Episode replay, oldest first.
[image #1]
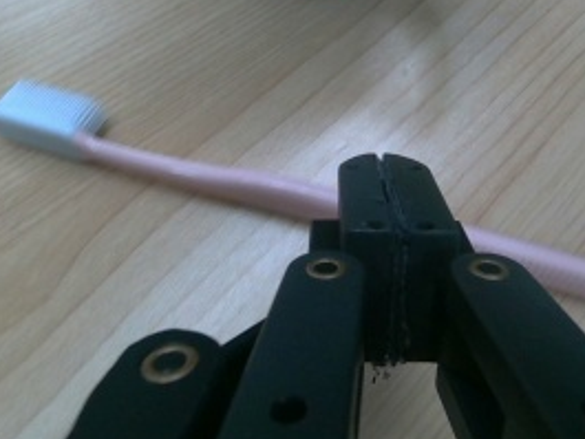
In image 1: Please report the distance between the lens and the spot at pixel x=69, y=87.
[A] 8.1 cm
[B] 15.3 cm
B
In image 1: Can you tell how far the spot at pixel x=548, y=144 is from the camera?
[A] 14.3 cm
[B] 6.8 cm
A
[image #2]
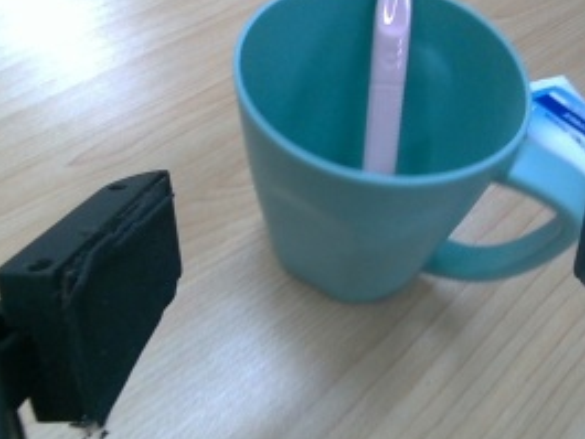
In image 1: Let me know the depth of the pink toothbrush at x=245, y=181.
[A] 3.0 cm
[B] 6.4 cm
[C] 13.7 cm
C
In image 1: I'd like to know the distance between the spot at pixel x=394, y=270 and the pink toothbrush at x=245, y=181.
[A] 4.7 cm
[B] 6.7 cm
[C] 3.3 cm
B
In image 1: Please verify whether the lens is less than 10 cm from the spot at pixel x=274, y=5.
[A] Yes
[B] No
B
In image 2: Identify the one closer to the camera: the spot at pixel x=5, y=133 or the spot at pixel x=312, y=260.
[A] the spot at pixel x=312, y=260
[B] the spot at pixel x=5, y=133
A
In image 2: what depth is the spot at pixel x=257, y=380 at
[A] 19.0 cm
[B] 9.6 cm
A
